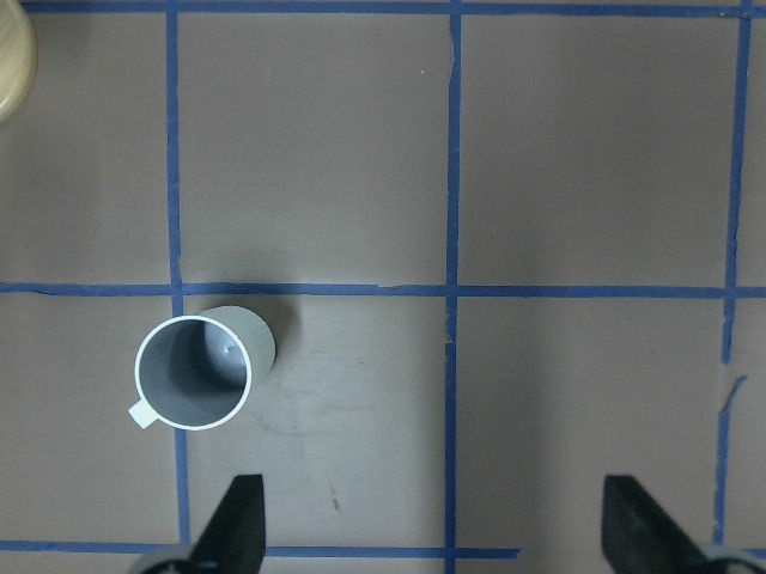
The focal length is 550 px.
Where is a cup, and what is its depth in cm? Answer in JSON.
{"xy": [200, 364], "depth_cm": 49.2}
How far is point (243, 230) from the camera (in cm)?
48.3
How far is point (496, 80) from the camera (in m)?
0.47
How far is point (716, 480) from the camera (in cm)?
49.4
